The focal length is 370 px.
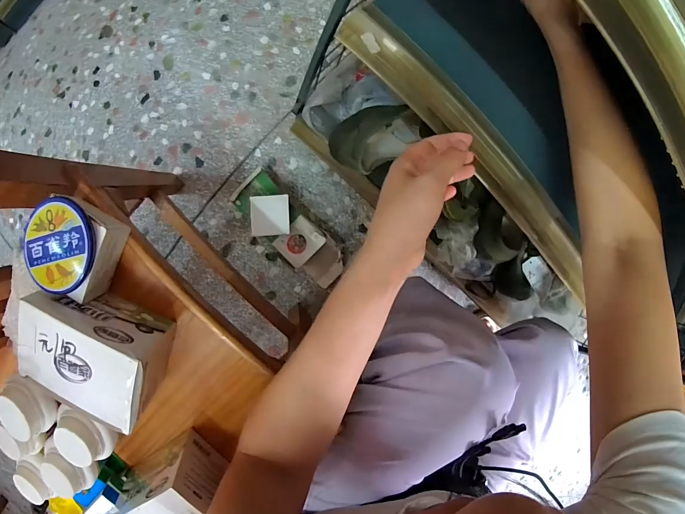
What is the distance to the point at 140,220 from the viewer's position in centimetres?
67.6

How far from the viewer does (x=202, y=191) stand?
69.4 cm

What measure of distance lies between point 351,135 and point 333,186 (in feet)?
0.771

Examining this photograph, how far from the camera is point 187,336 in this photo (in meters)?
0.320

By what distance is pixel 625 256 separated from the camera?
217 millimetres

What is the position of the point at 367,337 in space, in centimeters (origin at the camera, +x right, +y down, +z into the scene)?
(2.0, 6.6, 29.5)

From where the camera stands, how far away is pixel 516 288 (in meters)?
0.582

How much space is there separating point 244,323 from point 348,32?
617 millimetres

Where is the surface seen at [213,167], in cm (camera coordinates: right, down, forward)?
(-26.1, -17.8, 68.8)

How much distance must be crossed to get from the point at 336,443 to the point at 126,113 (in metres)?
0.728

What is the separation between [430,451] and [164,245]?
636 millimetres

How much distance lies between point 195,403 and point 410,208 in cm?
28.2

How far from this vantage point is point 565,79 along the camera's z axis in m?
0.263

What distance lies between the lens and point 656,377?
6.28 inches

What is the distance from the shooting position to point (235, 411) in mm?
339

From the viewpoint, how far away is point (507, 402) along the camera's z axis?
1.037ft

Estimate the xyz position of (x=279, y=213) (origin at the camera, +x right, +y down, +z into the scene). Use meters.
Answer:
(-0.105, -0.071, 0.602)
